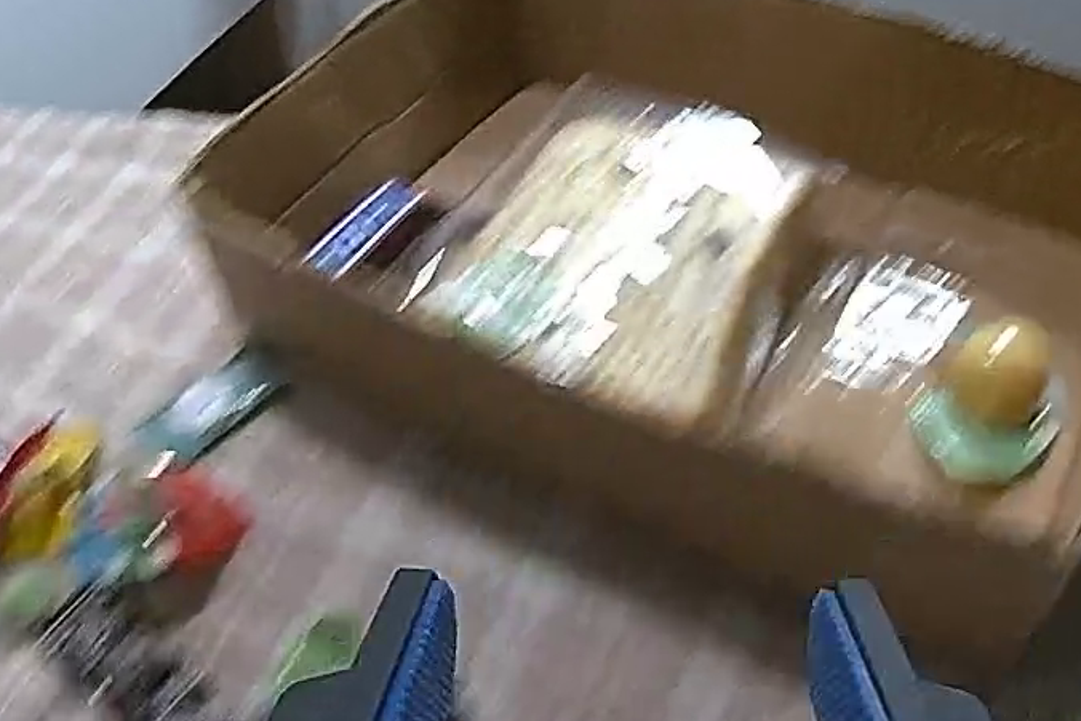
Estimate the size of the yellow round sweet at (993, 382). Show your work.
Real size: about 2.8 cm
Opposite edges: (983, 425), (1008, 319)
Size in the image = sqrt((1008 - 983)^2 + (425 - 319)^2) = 109 px
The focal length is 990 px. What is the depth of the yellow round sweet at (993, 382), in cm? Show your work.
Depth = focal length * real size / size in the image = 990 * 2.8 / 109 = 25.4 cm
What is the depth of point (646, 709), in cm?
21.4
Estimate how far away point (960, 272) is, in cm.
29.2
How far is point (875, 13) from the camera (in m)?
0.296
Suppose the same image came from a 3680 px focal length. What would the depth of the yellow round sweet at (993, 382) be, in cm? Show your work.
Depth = focal length * real size / size in the image = 3680 * 2.8 / 109 = 94.5 cm
